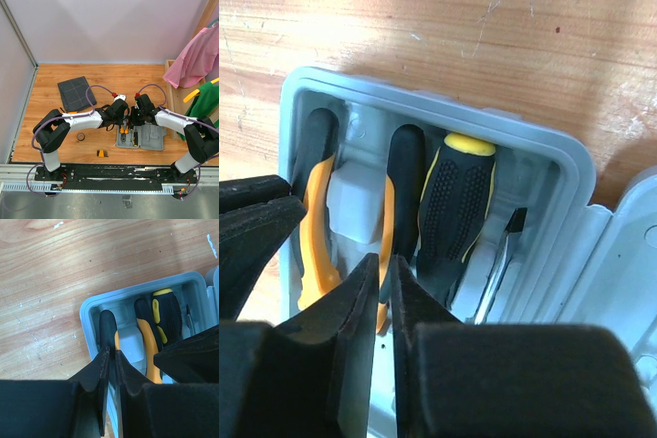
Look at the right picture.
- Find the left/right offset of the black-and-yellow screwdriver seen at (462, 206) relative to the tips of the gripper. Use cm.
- 2.8 centimetres right.
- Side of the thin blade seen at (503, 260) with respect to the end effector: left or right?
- Right.
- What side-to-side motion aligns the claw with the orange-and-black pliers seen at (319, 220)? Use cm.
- 3.0 centimetres left.
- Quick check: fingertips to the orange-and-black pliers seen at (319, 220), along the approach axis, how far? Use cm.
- 2.0 centimetres.
